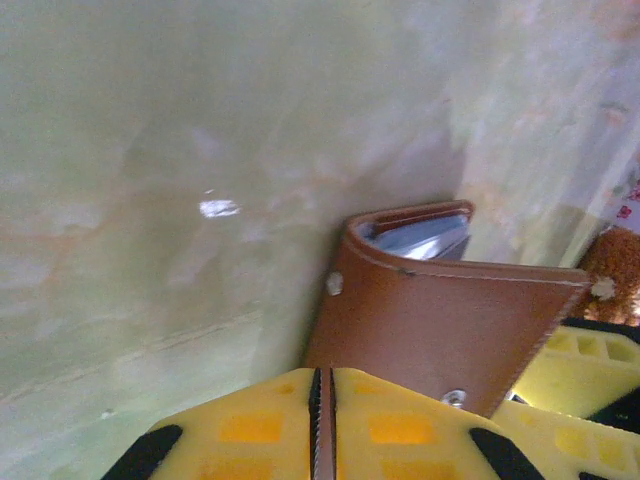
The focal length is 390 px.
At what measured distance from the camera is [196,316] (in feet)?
0.289

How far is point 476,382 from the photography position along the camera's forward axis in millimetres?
130

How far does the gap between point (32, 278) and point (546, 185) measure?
246 millimetres

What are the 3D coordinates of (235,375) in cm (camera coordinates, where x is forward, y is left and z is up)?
(11.0, 2.4, -3.8)

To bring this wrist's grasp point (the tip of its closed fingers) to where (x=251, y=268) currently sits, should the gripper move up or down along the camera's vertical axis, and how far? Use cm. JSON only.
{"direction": "up", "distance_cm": 2.3}

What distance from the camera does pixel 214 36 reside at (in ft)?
0.200

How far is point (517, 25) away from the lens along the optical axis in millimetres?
121

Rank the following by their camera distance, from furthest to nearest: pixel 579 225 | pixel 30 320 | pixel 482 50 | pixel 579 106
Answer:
pixel 579 225
pixel 579 106
pixel 482 50
pixel 30 320

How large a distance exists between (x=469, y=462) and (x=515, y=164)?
155mm

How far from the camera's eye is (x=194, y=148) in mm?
68

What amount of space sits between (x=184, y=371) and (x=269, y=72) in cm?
7.0

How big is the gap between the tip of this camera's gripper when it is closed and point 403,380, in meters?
0.037

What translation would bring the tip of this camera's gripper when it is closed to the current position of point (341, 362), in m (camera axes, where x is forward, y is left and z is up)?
(0.020, -0.005, -0.006)

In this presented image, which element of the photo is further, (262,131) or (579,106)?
(579,106)

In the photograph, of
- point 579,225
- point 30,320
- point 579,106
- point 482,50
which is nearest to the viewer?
point 30,320

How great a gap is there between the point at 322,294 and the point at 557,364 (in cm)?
11.8

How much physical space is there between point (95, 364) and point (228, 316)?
0.030 meters

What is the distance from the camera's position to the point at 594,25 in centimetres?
16.1

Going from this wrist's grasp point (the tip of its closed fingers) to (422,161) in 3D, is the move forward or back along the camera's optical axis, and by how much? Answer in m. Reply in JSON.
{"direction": "forward", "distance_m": 0.026}

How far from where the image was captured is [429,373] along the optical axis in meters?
0.121

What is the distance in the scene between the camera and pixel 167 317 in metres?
0.083

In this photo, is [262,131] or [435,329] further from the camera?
[435,329]

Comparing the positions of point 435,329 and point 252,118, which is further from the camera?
point 435,329

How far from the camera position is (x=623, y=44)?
0.198 m

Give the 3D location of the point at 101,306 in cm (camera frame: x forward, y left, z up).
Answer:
(7.1, 4.0, -1.2)

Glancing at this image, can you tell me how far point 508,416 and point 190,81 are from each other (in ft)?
0.499

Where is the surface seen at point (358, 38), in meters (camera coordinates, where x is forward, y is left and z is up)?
(0.081, -0.008, 0.042)
